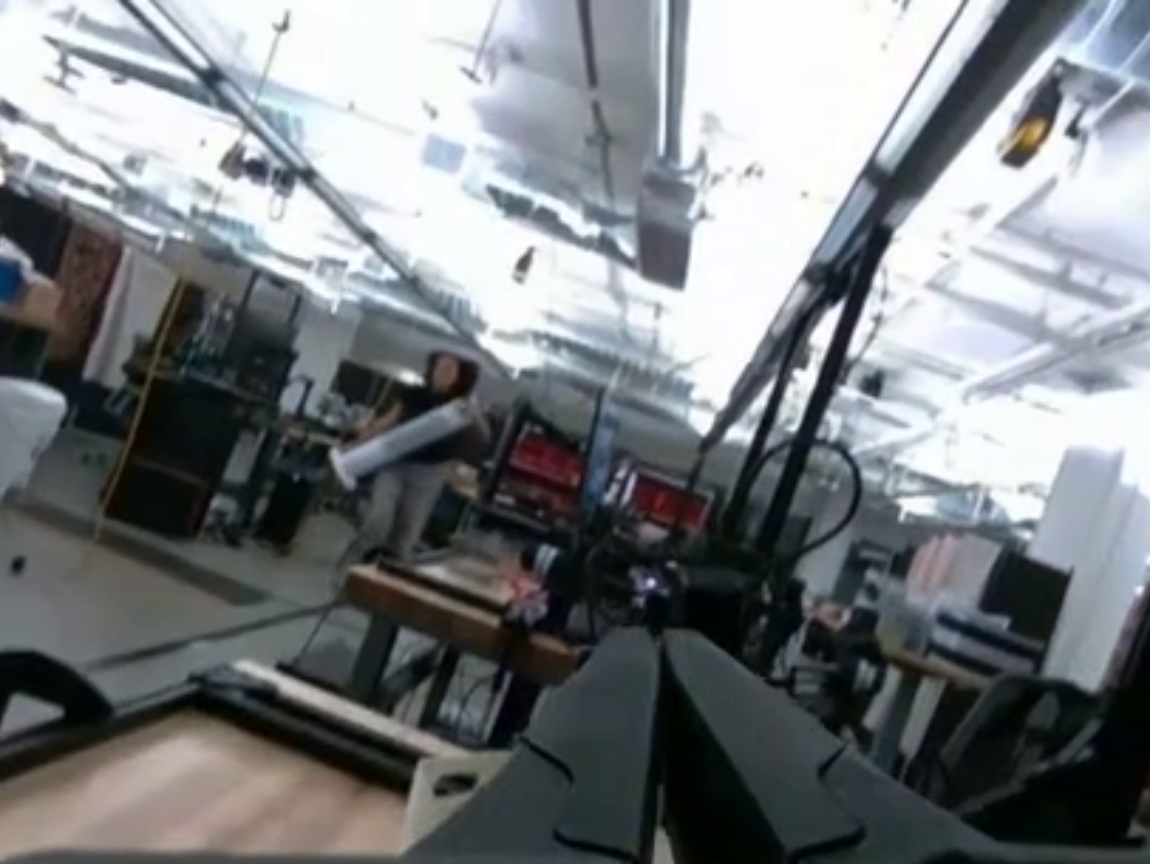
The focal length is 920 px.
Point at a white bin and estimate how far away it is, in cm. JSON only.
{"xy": [24, 406], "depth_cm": 497.3}
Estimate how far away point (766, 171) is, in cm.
429.5
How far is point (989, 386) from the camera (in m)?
5.064
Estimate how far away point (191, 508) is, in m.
5.605
